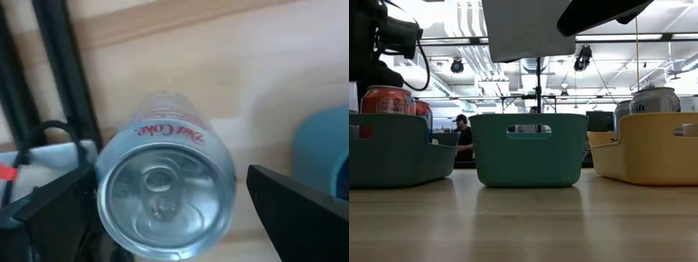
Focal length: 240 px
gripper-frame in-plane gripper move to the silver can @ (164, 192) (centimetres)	left by 0.5 / down by 0.2
